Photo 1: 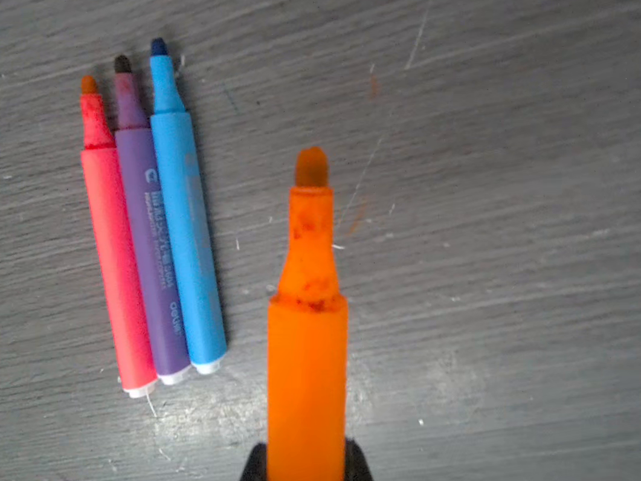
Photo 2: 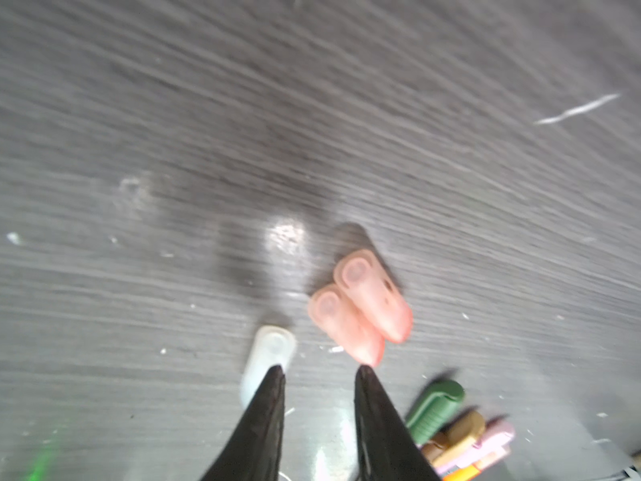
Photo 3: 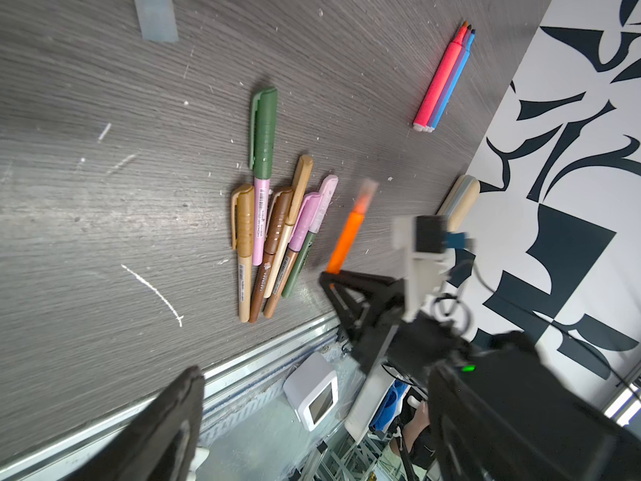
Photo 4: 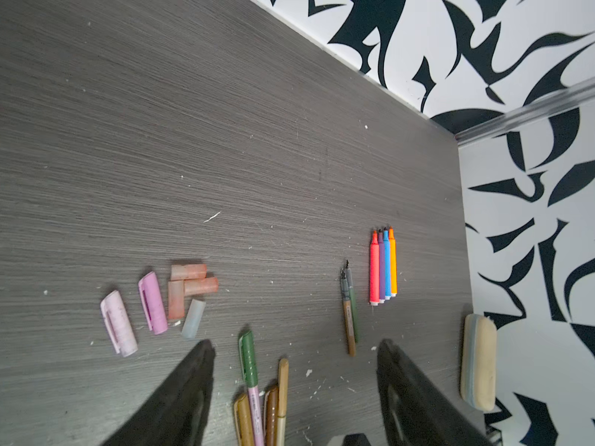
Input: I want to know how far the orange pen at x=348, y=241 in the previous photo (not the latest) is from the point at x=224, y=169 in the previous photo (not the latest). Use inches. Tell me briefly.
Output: 6.7 inches or so.
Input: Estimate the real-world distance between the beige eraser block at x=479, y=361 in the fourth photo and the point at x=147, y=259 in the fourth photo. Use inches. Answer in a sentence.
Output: I get 26.3 inches.
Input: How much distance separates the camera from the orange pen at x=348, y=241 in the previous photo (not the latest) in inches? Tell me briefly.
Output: Approximately 12.4 inches.
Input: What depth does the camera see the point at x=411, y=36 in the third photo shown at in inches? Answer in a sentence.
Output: The depth is 10.5 inches.
